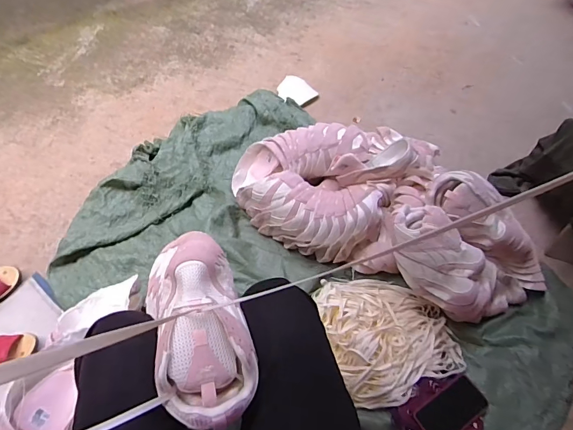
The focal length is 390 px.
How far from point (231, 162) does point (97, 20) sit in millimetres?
1045

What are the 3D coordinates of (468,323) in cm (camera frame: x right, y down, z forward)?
(46.0, 27.3, 99.0)

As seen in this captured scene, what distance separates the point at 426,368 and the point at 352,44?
1.43 meters

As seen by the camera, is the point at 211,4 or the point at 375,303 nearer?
the point at 375,303

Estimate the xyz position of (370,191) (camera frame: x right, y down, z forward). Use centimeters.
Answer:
(21.5, -6.1, 99.0)

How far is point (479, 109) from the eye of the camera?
150.8 cm

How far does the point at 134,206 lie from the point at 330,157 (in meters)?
0.58

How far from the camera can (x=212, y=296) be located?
0.52m

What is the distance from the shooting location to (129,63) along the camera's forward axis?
5.108ft

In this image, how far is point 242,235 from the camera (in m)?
1.10

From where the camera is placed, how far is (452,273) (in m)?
0.87

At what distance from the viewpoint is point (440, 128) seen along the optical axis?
4.766ft

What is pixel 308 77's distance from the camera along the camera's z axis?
1600 mm

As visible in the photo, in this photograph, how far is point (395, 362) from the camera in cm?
87.3

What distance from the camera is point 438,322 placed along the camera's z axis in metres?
0.98

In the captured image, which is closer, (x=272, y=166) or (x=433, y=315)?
(x=433, y=315)

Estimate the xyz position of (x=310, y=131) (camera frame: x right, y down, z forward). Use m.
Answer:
(0.067, -0.236, 1.094)

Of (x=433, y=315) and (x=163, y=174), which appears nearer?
(x=433, y=315)

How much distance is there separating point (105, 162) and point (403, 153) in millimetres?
920

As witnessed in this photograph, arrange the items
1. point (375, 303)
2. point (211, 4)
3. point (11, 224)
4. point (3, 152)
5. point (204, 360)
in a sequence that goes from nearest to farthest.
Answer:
point (204, 360) < point (375, 303) < point (11, 224) < point (3, 152) < point (211, 4)

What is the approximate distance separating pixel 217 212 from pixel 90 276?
0.36m

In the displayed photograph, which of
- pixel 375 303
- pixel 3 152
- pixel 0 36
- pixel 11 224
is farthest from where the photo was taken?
pixel 0 36

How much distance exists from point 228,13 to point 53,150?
3.460 ft
